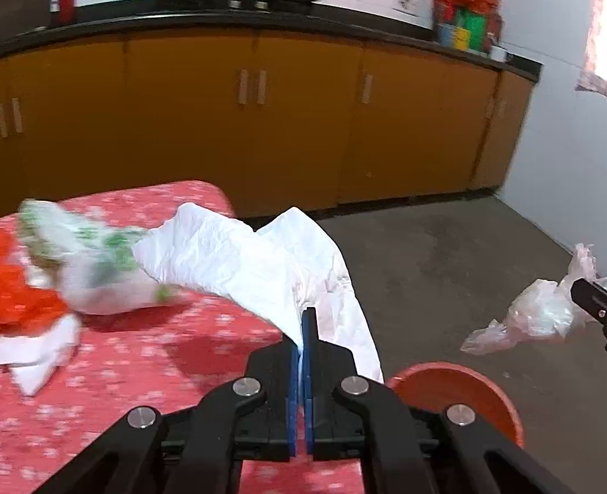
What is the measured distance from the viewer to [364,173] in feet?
4.346

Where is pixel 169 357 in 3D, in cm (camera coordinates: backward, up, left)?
(-25.1, -9.1, 10.9)

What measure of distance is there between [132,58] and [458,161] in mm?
1458

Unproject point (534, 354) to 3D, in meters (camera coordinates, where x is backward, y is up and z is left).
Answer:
(-0.891, -0.364, -0.765)

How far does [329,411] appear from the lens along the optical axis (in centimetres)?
7.6

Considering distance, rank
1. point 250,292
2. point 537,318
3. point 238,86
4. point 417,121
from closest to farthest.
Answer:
point 250,292 < point 537,318 < point 238,86 < point 417,121

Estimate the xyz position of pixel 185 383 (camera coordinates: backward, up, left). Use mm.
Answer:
(-234, -105, 90)

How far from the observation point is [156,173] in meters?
0.983

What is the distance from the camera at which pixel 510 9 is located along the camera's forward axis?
136.0 cm

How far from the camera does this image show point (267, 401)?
0.258 feet

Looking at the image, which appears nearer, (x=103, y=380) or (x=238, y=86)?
(x=103, y=380)

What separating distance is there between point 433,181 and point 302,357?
62.19 inches

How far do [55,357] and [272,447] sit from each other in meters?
0.249

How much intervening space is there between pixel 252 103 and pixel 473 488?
106.8 centimetres

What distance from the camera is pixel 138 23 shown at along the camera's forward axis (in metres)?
0.682

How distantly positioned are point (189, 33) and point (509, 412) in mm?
1155

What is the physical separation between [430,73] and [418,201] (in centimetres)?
67.3

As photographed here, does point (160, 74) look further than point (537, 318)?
Yes

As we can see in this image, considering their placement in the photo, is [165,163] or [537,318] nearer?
[537,318]

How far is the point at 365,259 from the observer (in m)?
1.220

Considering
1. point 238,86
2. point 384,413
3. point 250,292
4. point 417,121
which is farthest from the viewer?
point 417,121

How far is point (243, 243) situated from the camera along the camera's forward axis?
146 millimetres

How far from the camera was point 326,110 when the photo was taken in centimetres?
109.2
